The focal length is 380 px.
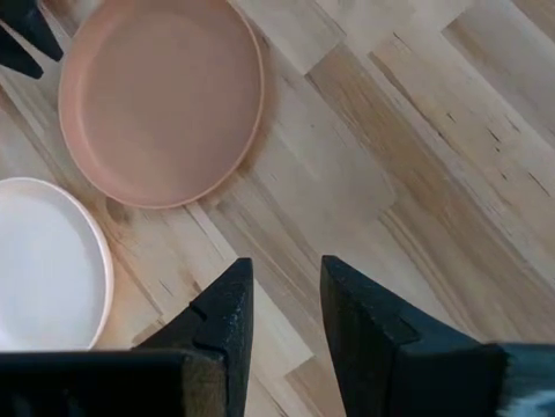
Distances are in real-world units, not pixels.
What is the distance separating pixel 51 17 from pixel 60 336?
1.006 feet

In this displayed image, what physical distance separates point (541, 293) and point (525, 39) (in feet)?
0.57

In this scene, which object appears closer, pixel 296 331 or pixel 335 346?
pixel 335 346

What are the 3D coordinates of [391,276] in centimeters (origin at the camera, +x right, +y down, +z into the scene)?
(8.5, 5.1, 29.0)

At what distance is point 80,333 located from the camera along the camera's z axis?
34.5cm

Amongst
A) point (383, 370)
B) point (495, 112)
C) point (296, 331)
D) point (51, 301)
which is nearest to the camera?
point (383, 370)

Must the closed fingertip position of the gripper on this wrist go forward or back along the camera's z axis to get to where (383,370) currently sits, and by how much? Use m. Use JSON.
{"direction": "back", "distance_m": 0.042}

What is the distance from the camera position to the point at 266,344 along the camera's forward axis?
311 millimetres

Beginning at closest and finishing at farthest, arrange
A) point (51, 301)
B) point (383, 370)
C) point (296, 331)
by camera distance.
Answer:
1. point (383, 370)
2. point (296, 331)
3. point (51, 301)

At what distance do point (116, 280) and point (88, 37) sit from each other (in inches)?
8.89

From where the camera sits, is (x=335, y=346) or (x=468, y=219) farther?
(x=468, y=219)

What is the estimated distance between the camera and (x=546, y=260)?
27.0 cm

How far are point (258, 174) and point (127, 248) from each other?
0.14 m

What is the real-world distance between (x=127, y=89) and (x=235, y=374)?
0.32 m

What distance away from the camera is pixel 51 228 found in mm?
348

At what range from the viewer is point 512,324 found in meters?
0.28

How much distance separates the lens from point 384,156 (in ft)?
0.94

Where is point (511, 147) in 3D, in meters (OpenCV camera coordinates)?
(0.162, -0.042, 0.271)

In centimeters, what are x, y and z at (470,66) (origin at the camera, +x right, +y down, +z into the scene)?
(13.6, -10.0, 27.5)

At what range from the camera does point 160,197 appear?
32.5 cm

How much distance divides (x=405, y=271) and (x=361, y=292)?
0.22 metres

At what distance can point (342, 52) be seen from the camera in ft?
0.95

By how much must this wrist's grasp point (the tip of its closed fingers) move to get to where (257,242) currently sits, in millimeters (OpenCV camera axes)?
(-20, 9, 199)

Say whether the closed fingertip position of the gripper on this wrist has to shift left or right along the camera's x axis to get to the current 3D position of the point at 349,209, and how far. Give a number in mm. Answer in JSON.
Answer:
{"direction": "right", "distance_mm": 52}

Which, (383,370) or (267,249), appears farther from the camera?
(267,249)

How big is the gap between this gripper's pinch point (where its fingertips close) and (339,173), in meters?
0.20

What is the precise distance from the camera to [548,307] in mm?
271
